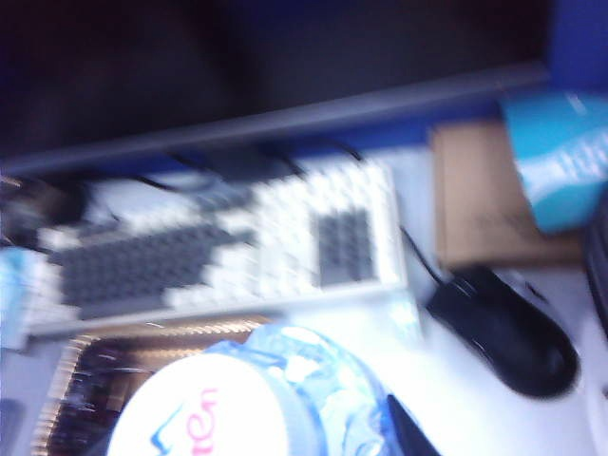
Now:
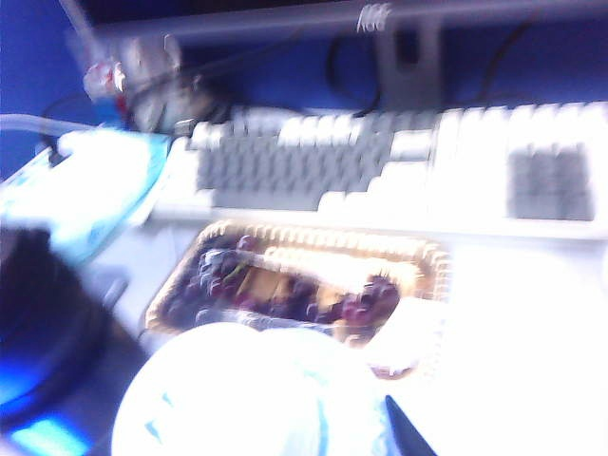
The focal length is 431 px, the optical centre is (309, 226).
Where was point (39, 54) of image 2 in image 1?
out of view
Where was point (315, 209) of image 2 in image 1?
[170, 306]
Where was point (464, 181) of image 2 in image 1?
[283, 258]
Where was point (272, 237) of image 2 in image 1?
[139, 341]
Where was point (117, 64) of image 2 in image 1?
out of view
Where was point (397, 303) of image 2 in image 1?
hidden
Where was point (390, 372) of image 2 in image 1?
out of view
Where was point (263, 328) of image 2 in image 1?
hidden
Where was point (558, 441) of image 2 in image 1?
out of view
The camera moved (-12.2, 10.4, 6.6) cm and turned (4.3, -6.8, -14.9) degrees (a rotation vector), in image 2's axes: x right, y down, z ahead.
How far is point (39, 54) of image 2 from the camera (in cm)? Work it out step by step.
Match in image 1: out of view, so can't triangulate
Depth: about 61.5 cm
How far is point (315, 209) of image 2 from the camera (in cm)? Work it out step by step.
Match in image 1: (170, 306)
Lens distortion: small
Without the rotation = (170, 306) rotated by (-4.3, 6.8, 14.9) degrees = (203, 305)
Parallax in x = 203 - 315 = -112 px
Pixels from centre = 203 - 309 = -106 px
Depth = (focal length * move right - pixels from centre * move ahead) / parallax = (431 * (-12.2) - (-106) * 6.6) / (-112) = (-5258.2 - (-699.6)) / (-112) = -4558.6 / (-112) = 40.7 cm
